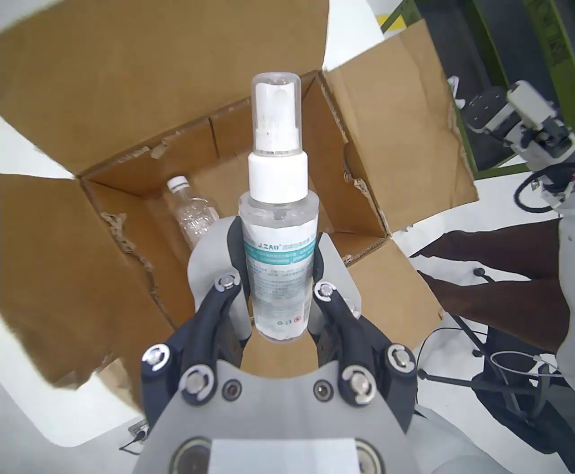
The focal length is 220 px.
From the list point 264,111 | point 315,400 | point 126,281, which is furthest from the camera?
point 126,281

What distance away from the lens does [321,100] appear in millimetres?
274

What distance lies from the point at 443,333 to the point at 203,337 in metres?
1.806

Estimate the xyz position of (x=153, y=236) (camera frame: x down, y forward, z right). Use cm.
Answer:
(-0.5, 31.4, -18.9)

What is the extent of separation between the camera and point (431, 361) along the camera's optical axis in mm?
1341

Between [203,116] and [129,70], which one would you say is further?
[203,116]

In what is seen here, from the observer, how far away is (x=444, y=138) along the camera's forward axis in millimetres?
259

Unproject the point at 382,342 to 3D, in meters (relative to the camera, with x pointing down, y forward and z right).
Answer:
(0.038, 0.078, 0.038)

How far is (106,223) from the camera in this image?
222 millimetres

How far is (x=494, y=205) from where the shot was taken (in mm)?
1377

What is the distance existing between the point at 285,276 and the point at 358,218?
25.5 cm

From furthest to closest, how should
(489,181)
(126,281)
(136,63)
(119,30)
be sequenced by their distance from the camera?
1. (489,181)
2. (126,281)
3. (136,63)
4. (119,30)

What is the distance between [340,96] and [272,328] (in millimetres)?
277

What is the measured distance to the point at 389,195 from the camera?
284mm

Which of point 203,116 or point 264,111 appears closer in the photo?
point 264,111

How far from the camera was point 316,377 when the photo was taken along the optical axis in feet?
0.197

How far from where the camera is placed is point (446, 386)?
1.387m

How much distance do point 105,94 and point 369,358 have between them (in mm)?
259

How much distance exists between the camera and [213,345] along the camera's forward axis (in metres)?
0.071

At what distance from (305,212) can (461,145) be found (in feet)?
0.949

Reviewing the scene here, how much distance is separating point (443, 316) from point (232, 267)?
290mm

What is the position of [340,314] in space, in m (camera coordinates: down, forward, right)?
(0.029, 0.082, 0.023)

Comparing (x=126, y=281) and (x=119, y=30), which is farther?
(x=126, y=281)
